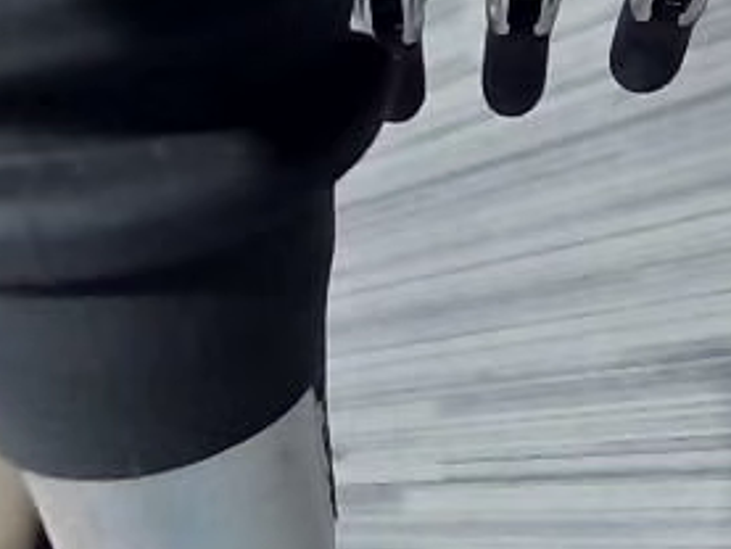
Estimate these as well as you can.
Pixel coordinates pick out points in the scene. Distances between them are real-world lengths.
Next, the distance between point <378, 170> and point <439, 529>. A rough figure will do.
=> 385 millimeters
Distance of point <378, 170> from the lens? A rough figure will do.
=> 885 millimeters
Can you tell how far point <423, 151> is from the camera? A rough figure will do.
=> 844 millimeters
